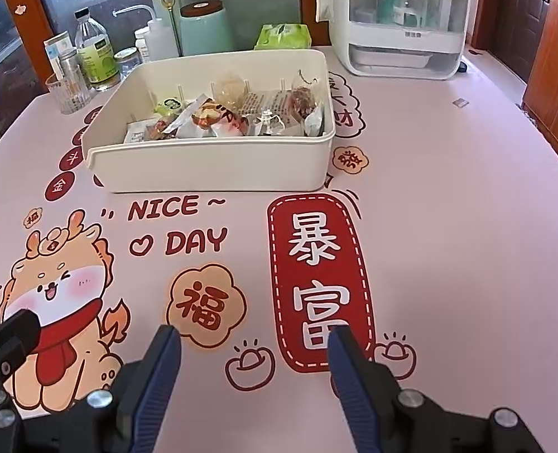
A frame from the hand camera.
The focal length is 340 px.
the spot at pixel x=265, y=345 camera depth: 29.8 cm
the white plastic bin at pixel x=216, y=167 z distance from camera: 38.0 cm
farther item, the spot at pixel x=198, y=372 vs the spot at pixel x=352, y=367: the spot at pixel x=198, y=372
